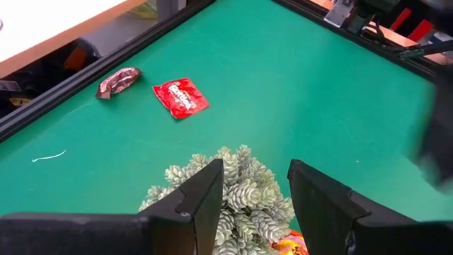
(1) Width across the dark brown candy bar at (120,81), please. Give it in mm.
Solution: 30
(2) how big is the dark brown candy bar at (120,81) lengthwise
Give it in mm.
Solution: 84
(3) What is the distance between the camera and the grey-green spiky plant ball at (257,214)? Give it in mm.
Solution: 216
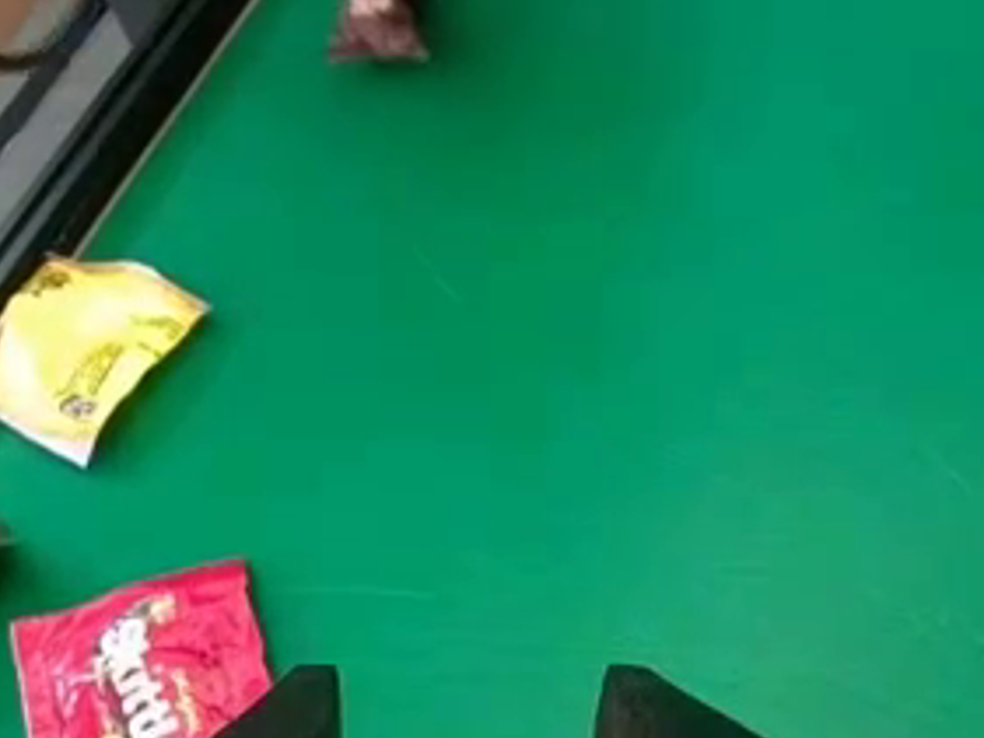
(4) Width across the yellow packet at (92,323), please. Give it in mm.
Solution: 71
(5) What is the distance between the camera and the yellow packet at (92,323)? Give it in mm.
Solution: 385
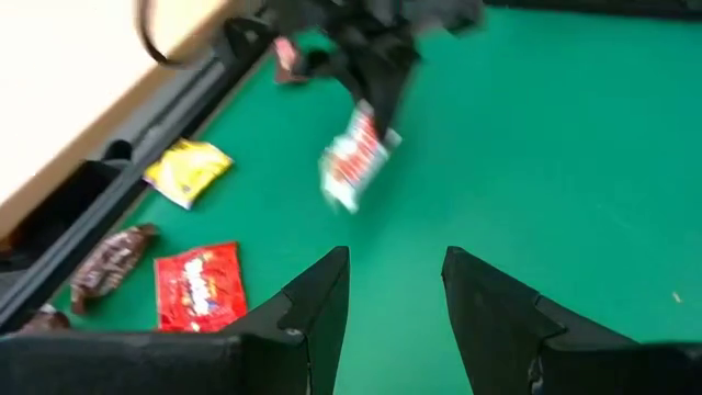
(6) What is the distance between the camera and the red packet at (201,296)? Give it in mm.
Solution: 293
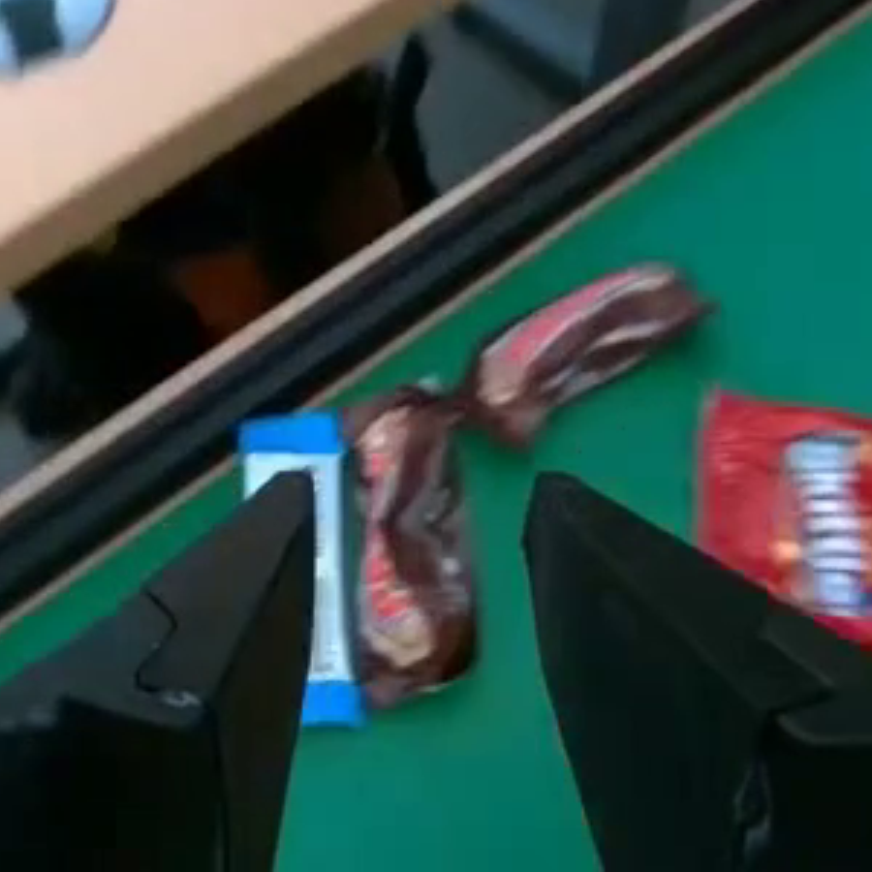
(7) What is the distance between the camera and the red packet at (829,489)? Give it in mm.
Solution: 273
